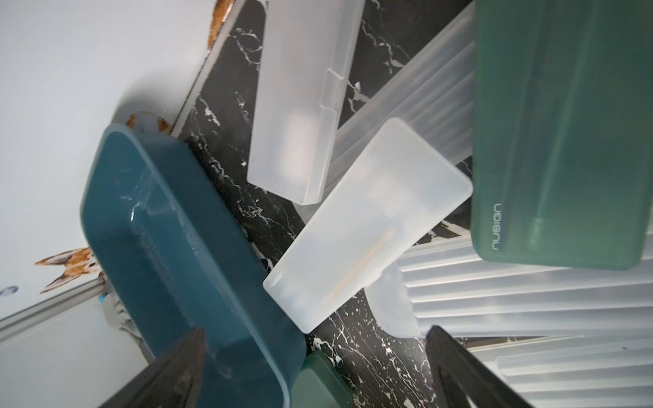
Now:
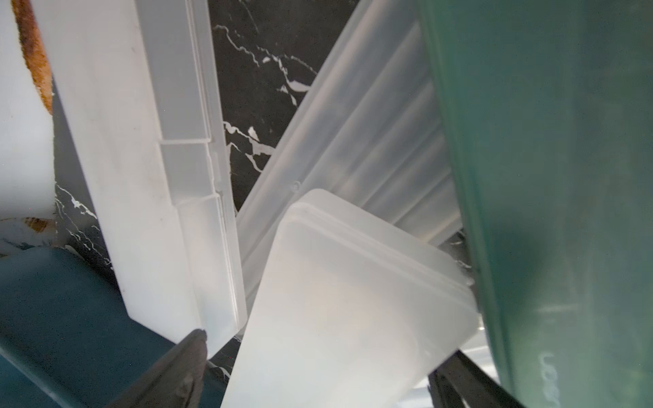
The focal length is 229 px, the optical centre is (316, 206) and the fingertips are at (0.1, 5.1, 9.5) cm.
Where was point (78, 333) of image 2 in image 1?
[195, 193]
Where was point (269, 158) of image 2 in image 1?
[365, 103]
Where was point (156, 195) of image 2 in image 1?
[315, 96]
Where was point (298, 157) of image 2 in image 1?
[382, 106]
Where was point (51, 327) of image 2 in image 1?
[182, 183]
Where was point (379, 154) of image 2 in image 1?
[429, 111]
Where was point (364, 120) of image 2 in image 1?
[429, 89]
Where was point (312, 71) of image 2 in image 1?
[407, 56]
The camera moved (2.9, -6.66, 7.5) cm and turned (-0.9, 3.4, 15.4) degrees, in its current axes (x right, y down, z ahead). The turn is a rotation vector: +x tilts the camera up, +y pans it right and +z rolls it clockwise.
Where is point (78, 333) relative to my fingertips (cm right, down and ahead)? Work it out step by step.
Match in image 1: (195, 193)
Lens distortion: small, but non-square pixels can throw off triangulation
Depth ~ 16.7 cm
Right of the camera ~ -17.4 cm
Down from the camera ~ 8.7 cm
From the fingertips = (right, down, depth) - fingertips = (-17.4, 8.7, 16.7) - (0.1, 5.1, 9.5) = (-17.5, 3.6, 7.2) cm
Between the fingers? no
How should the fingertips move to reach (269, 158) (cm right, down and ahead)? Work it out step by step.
Match in image 1: (365, 103)
Lens distortion: small, but non-square pixels can throw off triangulation
Depth ~ 11.4 cm
Right of the camera ~ -2.4 cm
Down from the camera ~ -2.2 cm
From the fingertips = (right, down, depth) - fingertips = (-2.4, -2.2, 11.4) - (0.1, 5.1, 9.5) = (-2.5, -7.3, 1.9) cm
Between the fingers? no
